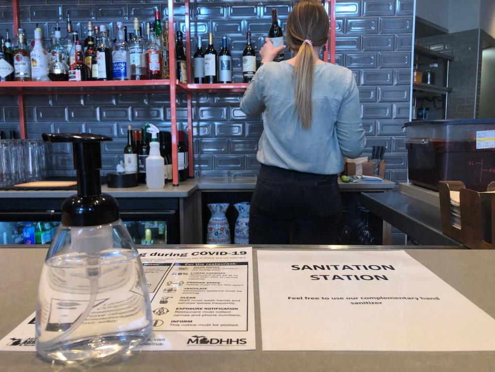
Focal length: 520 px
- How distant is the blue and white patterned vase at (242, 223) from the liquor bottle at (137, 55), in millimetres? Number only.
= 1080
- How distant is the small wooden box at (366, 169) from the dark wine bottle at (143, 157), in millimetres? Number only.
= 1264
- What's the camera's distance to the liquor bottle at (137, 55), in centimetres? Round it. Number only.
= 273
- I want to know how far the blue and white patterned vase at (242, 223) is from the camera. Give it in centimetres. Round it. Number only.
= 295
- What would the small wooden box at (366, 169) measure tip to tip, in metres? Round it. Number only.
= 0.24
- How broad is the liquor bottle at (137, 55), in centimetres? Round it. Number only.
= 8
